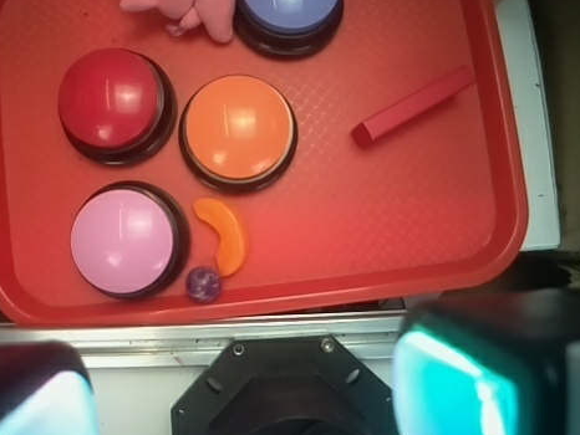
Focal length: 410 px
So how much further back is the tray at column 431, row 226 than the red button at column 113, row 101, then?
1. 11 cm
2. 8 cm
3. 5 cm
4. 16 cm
3.
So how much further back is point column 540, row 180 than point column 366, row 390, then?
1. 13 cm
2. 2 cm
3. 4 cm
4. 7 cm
4.
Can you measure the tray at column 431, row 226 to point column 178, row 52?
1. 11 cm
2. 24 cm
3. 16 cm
2.
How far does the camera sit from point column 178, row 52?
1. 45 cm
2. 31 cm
2.
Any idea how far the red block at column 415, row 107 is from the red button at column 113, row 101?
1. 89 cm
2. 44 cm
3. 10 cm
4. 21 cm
4.
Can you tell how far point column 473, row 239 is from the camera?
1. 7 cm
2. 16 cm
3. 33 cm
3.
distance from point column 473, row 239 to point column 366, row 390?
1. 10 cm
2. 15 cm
2.
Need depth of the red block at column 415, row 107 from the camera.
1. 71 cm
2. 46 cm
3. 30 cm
3.
